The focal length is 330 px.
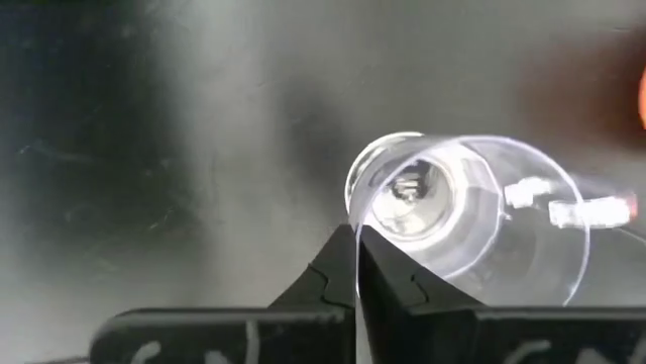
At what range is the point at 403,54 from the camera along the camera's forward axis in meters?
0.172

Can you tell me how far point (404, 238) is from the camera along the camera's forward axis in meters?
0.170

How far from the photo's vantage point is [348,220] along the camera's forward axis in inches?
7.45

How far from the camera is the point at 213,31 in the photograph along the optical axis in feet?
0.541

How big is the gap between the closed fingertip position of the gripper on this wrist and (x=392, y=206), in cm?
7.1

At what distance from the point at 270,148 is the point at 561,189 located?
0.134 meters

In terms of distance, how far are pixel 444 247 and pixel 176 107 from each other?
0.156 metres

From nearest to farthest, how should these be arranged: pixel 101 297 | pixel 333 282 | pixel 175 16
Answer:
pixel 333 282, pixel 175 16, pixel 101 297

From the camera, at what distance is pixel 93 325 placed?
0.636 ft

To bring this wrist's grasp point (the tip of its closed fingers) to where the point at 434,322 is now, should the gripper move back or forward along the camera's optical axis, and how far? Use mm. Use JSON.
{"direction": "back", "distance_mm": 62}

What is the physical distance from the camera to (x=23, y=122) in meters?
0.169

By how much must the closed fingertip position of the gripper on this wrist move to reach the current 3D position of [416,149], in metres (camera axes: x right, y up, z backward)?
(0.035, 0.037, -0.055)

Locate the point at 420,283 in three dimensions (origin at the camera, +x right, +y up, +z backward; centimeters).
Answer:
(1.9, -2.0, -6.7)

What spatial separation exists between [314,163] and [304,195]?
0.75 inches

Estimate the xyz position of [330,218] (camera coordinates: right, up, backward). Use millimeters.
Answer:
(3, -19, -188)

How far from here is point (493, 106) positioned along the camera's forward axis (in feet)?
0.590

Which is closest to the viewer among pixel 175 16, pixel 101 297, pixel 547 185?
pixel 547 185

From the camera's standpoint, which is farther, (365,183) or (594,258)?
(594,258)

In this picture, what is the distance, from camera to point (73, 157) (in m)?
0.174

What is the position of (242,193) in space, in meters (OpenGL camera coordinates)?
(-0.046, -0.005, -0.183)

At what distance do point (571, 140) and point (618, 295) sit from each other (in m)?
0.111

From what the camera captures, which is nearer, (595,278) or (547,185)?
(547,185)

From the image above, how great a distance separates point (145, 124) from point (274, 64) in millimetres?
75

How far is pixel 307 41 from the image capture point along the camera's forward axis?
6.62 inches

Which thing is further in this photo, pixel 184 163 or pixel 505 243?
pixel 184 163

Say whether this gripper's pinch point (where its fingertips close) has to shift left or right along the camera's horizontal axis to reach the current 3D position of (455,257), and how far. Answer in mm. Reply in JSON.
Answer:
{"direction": "right", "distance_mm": 53}

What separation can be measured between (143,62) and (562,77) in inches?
8.85
